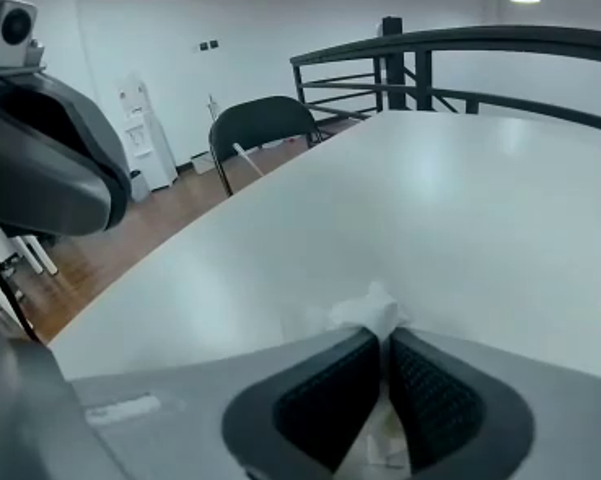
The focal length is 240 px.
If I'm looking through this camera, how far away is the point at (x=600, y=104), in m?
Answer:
approximately 1.910 meters
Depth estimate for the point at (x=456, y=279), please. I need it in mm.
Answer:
approximately 133 millimeters
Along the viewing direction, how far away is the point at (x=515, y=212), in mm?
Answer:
approximately 155 millimeters
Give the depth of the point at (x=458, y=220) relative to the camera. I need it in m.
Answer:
approximately 0.171 meters
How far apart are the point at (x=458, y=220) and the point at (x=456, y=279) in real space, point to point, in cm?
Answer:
approximately 6.5 centimeters
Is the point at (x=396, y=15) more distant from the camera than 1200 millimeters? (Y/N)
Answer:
Y
